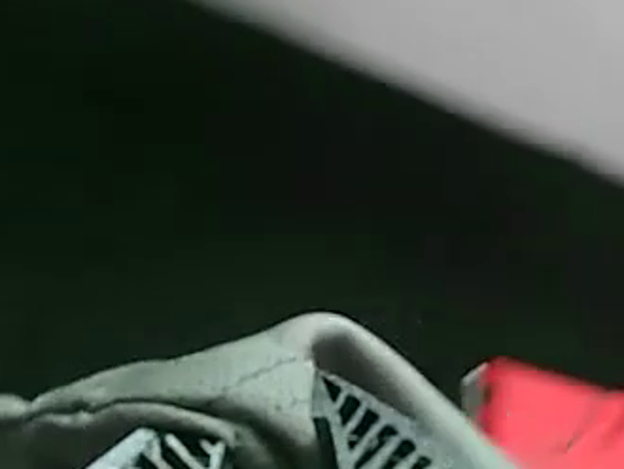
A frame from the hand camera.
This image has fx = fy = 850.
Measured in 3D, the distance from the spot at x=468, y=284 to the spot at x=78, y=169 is 22 centimeters.
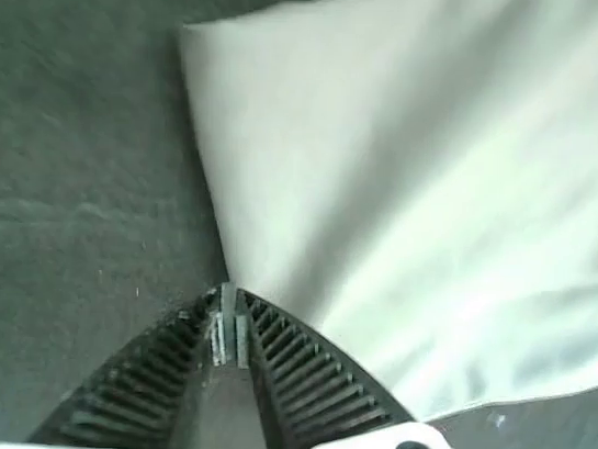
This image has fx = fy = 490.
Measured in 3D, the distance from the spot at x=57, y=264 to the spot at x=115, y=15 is 9 centimeters.
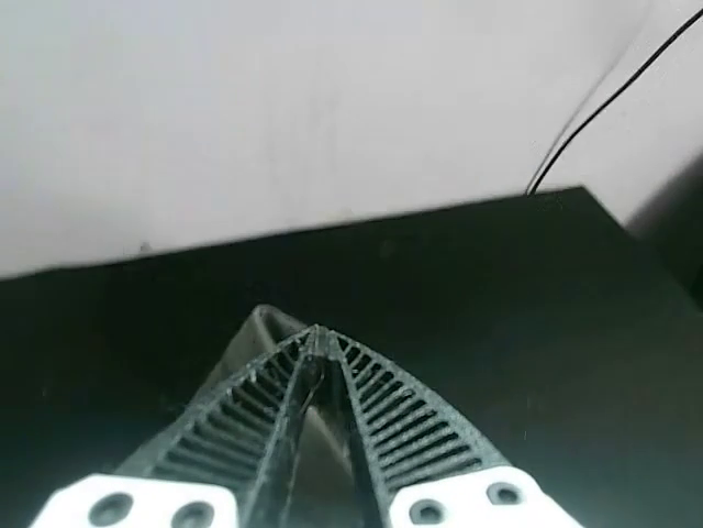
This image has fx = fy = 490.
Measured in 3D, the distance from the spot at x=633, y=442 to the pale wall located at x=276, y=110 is 28 centimeters.
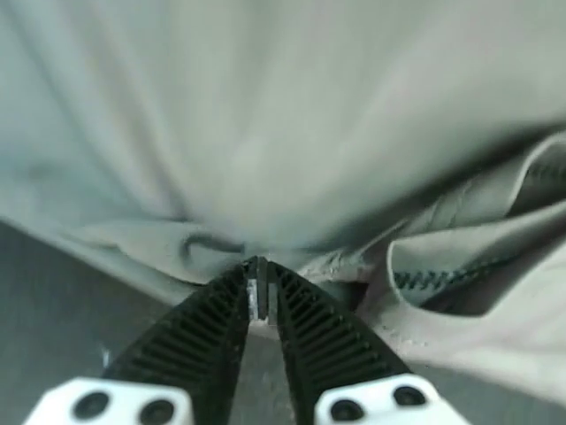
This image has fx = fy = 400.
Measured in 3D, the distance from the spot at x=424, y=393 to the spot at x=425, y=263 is 6 centimeters.
